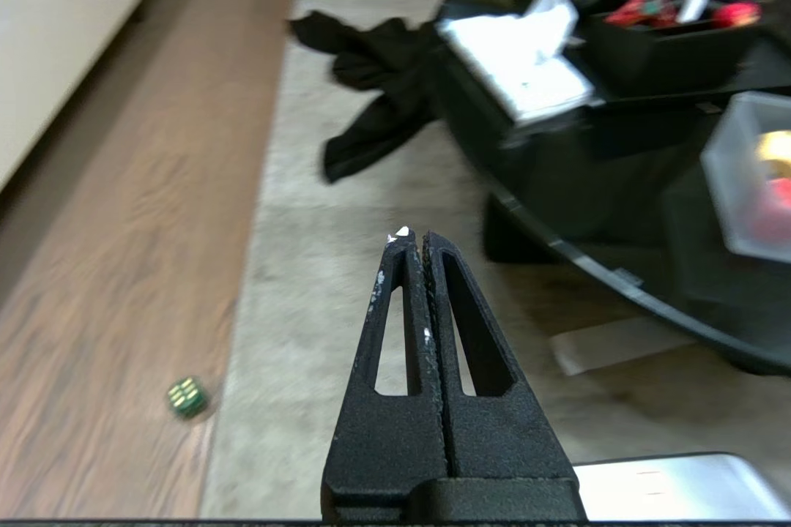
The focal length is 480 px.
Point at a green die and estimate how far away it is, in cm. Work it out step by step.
Position in the image: (187, 397)
Edges: (175, 382), (198, 414)
Size in the image = √((198 − 175)² + (414 − 382)²) = 39 px
Real size ≈ 6.2 cm
Depth = focal length × real size / size in the image = 480 × 6.2 / 39 = 76.3 cm
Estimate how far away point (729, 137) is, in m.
0.505
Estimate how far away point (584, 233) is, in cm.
48.0
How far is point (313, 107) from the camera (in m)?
1.228
